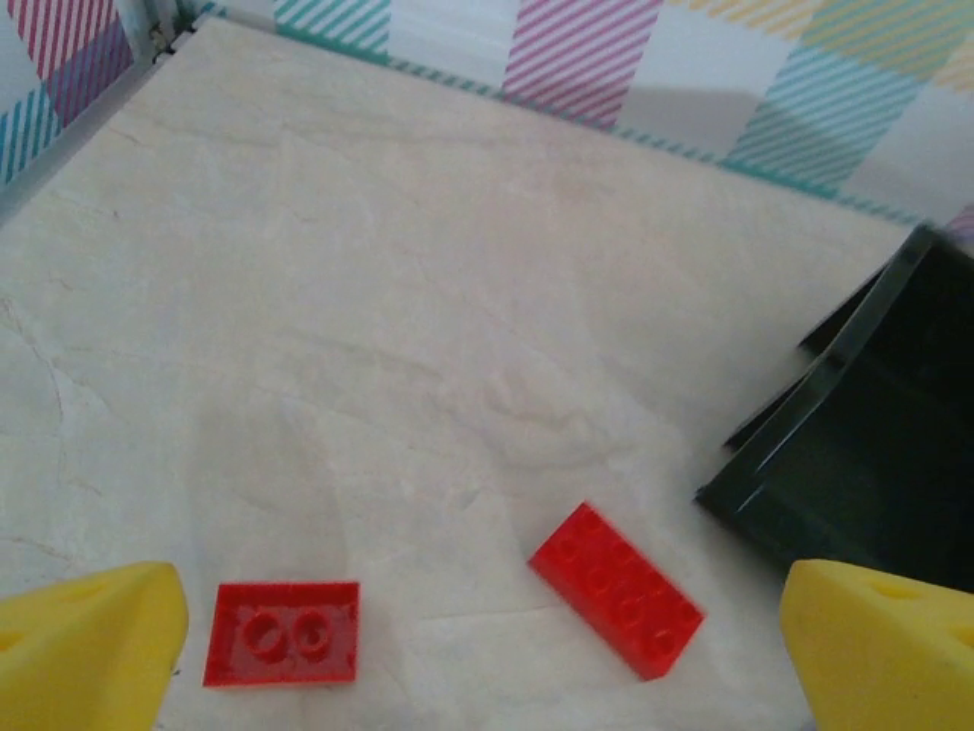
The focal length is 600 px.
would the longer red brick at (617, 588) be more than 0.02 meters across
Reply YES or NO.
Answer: YES
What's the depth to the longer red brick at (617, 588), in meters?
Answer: 0.230 meters or so.
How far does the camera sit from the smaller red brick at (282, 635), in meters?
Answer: The camera is 0.201 meters from the smaller red brick at (282, 635).
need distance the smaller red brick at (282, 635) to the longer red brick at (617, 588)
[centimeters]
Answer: About 12.4 centimeters apart.
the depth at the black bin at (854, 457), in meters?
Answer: About 0.303 meters.
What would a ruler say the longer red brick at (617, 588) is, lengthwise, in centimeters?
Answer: 6.4 centimeters, roughly.
